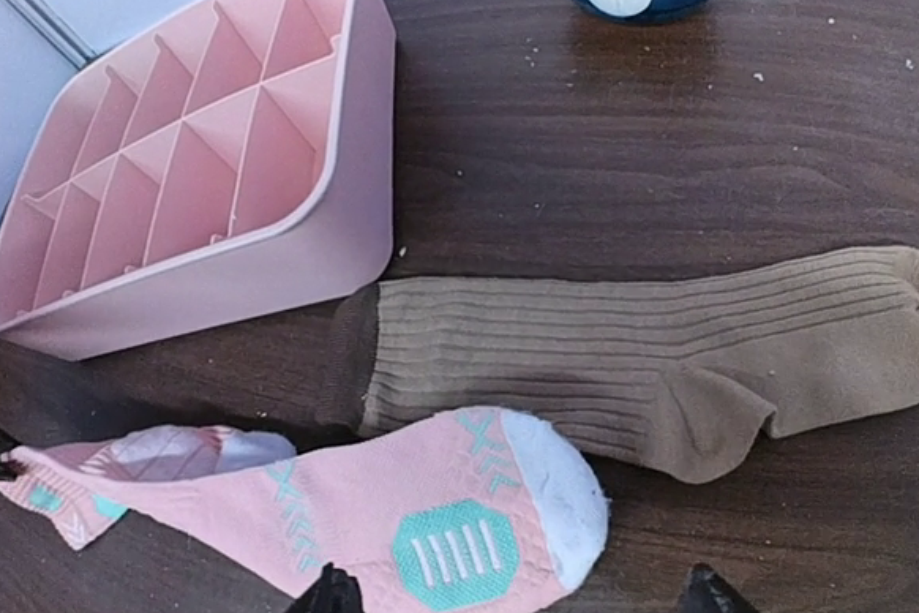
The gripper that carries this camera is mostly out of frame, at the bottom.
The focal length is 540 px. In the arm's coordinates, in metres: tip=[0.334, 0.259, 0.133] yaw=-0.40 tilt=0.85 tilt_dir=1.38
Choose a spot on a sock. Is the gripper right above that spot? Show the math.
Sock: pixel (663, 376)
Where the gripper would land: (580, 564)
Gap right in the image ≈ 0.037 m
Gap up in the image ≈ 0.074 m
Image right, in the arm's axes = (cos(yaw), sin(yaw)) = (cos(-0.40), sin(-0.40)) = (0.921, -0.389)
Image up, in the arm's axes = (-sin(yaw), cos(yaw)) = (0.389, 0.921)
Move = gap right · image right + gap up · image up = 0.037 · (0.921, -0.389) + 0.074 · (0.389, 0.921) = (0.063, 0.054) m
Goal = tip + move = (0.334, 0.259) + (0.063, 0.054) = (0.397, 0.313) m
Distance to move = √(0.063² + 0.054²) = 0.083 m
Lined up (within 0.02 m)? 0.083 ≥ 0.02, so no
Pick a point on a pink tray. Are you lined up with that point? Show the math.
Pink tray: pixel (204, 187)
Where the gripper would land: (580, 564)
Gap right in the image ≈ -0.206 m
Gap up in the image ≈ 0.195 m
Image right, in the arm's axes = (cos(yaw), sin(yaw)) = (cos(-0.40), sin(-0.40)) = (0.921, -0.389)
Image up, in the arm's axes = (-sin(yaw), cos(yaw)) = (0.389, 0.921)
Move = gap right · image right + gap up · image up = -0.206 · (0.921, -0.389) + 0.195 · (0.389, 0.921) = (-0.114, 0.260) m
Goal = tip + move = (0.334, 0.259) + (-0.114, 0.260) = (0.220, 0.519) m
Distance to move = √((-0.114)² + 0.260²) = 0.284 m
Lined up (within 0.02 m)? 0.284 ≥ 0.02, so no
